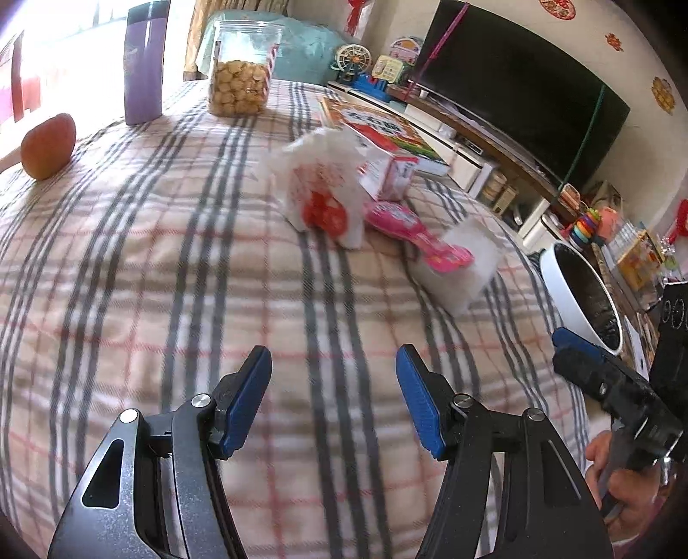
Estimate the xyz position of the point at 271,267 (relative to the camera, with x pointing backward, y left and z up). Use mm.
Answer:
(-160, 36, 9)

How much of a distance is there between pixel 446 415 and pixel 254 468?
8.8cm

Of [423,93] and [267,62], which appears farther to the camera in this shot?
[423,93]

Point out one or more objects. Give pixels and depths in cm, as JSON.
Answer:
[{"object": "checked tablecloth", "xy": [172, 258], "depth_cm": 14.2}]

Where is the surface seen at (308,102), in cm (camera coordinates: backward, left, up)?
(-40.2, 4.2, 32.7)

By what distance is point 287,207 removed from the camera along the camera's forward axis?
177 millimetres

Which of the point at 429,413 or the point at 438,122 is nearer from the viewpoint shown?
the point at 429,413

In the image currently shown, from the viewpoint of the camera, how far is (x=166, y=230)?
15.0cm

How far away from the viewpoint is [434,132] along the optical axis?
3.929ft

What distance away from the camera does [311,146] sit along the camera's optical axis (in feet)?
0.49

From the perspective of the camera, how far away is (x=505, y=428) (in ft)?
0.20

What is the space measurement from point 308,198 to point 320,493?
169mm

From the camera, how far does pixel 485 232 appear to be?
0.20 meters

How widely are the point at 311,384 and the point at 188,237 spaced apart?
118mm

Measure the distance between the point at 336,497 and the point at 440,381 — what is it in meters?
0.08

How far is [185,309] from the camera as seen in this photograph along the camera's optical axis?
0.13 m

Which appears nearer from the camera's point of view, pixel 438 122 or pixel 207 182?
pixel 207 182

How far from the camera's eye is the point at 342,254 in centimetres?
18.0
